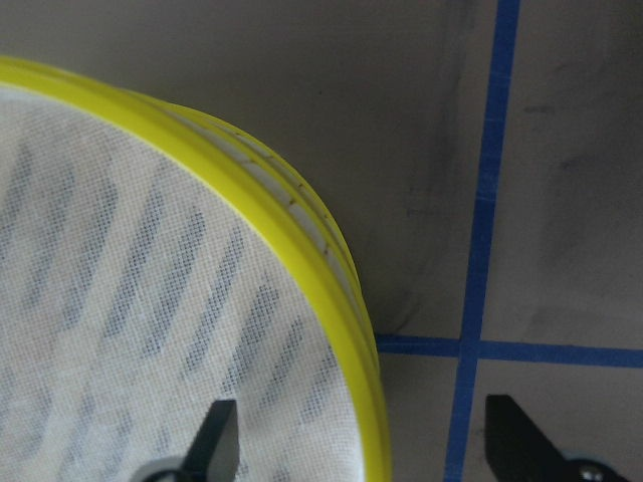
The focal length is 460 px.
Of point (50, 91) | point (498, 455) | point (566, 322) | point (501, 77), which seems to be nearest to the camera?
point (50, 91)

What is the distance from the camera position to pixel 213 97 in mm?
219

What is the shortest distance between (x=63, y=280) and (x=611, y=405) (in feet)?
0.856

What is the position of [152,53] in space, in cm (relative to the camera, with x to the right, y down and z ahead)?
(-8.2, -8.6, 21.6)

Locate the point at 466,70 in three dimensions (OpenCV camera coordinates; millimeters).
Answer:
(64, -77, 213)

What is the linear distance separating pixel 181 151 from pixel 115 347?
0.254ft

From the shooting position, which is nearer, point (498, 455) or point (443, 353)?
point (498, 455)

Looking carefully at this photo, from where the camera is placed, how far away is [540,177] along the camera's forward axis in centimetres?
22.1

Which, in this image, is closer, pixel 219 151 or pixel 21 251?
pixel 219 151

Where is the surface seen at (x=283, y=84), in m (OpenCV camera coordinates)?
(-0.020, -0.072, 0.217)

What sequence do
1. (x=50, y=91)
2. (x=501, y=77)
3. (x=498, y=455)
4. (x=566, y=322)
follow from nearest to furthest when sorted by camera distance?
(x=50, y=91) → (x=498, y=455) → (x=501, y=77) → (x=566, y=322)

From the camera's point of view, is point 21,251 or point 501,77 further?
point 501,77

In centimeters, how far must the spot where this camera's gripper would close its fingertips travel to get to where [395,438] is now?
10.4

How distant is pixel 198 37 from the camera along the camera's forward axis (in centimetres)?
21.4

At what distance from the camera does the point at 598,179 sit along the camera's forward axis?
0.722 ft

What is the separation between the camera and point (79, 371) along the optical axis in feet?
0.502

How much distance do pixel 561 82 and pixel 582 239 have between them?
7.5cm

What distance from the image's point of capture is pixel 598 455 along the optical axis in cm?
24.6

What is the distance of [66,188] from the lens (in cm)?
14.0

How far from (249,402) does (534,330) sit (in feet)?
0.508

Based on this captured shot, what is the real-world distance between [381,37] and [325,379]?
15.3 centimetres

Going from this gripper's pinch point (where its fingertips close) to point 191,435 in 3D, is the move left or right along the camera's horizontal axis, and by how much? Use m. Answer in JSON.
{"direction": "left", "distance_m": 0.056}

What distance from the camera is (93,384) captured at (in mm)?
154

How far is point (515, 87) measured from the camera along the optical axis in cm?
21.4

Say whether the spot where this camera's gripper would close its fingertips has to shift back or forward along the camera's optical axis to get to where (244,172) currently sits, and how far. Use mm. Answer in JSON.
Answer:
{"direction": "back", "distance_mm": 45}

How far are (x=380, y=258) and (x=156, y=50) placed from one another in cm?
14.5

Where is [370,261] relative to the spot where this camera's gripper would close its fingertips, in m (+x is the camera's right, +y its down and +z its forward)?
(0.010, -0.048, 0.071)
